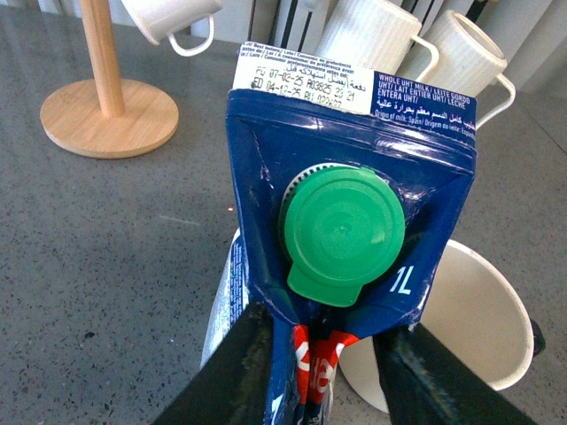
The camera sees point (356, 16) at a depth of 0.29 meters.
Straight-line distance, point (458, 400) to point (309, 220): 0.05 meters.
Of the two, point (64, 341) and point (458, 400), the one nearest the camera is point (458, 400).
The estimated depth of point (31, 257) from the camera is 0.25 meters.
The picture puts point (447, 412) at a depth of 0.06 meters.
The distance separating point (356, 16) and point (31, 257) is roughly 0.31 meters.
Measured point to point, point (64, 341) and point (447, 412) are 0.23 meters apart.
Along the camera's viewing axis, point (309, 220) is 0.08 meters out.
